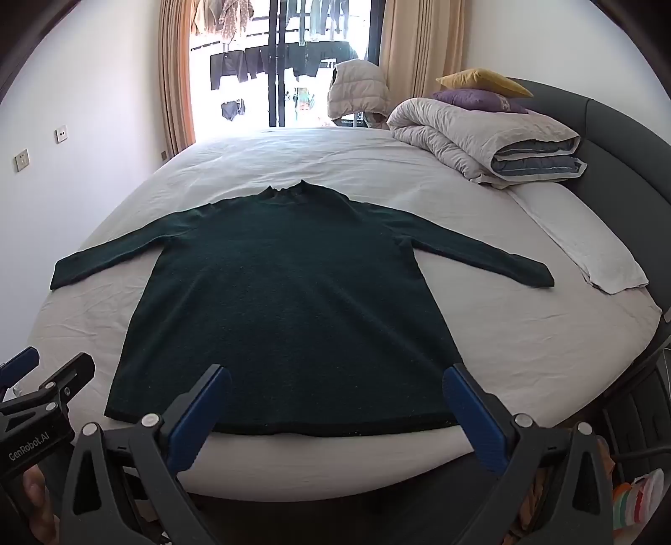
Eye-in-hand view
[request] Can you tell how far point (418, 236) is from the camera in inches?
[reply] 19.3 inches
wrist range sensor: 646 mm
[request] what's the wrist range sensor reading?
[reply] 646 mm
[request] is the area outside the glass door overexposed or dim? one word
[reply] Overexposed
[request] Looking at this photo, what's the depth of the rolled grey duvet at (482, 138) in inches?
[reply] 27.5 inches
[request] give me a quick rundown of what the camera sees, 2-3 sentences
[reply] A dark green long-sleeved top is spread out flat on a bed with a pale sheet, with black and blue gripper jaws in the foreground. Folded bedding and cushions sit near a dark curved headboard. Behind the bed, clothes hang beyond a bright glass door with beige curtains.
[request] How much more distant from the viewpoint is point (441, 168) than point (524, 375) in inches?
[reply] 22.4 inches
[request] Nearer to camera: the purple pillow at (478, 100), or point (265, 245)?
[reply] Point (265, 245)
